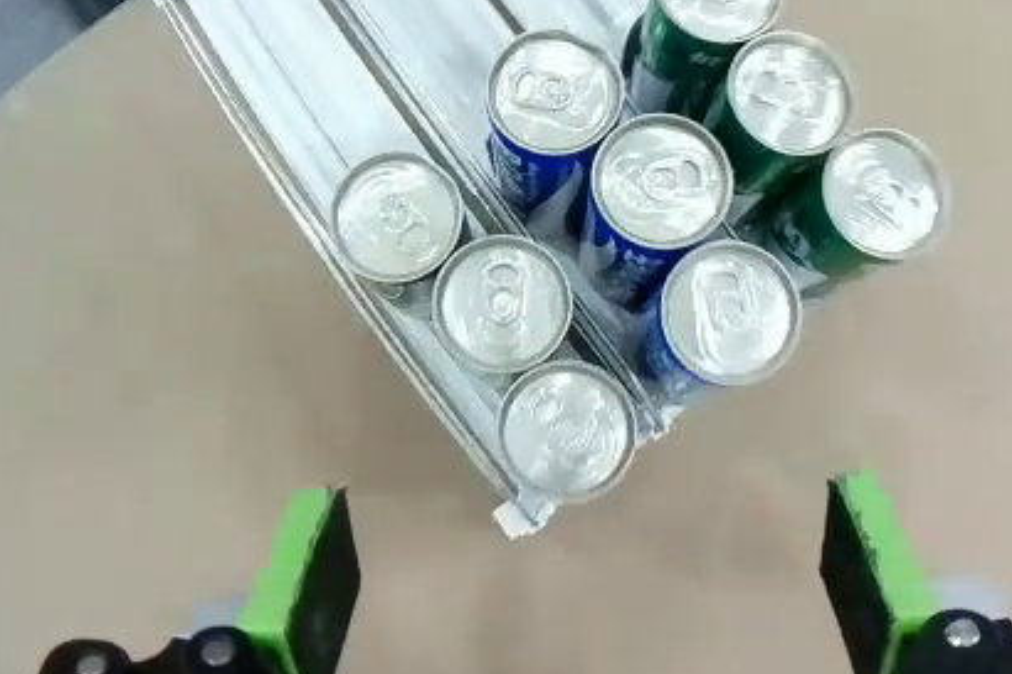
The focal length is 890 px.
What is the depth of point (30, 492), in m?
0.407
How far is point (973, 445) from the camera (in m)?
0.451
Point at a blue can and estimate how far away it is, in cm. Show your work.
Position in the image: (551, 82)
Opposite edges: (489, 122), (615, 122)
Apparent size = 615 − 489 = 126 px
Actual size ≈ 4.7 cm
Depth = focal length × actual size ÷ apparent size = 890 × 4.7 ÷ 126 = 33.2 cm
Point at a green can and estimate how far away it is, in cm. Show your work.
Position in the image: (870, 211)
Opposite edges: (820, 169), (898, 261)
Apparent size = √((898 − 820)² + (261 − 169)²) = 121 px
Actual size ≈ 4.6 cm
Depth = focal length × actual size ÷ apparent size = 890 × 4.6 ÷ 121 = 33.8 cm
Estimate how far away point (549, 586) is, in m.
0.421
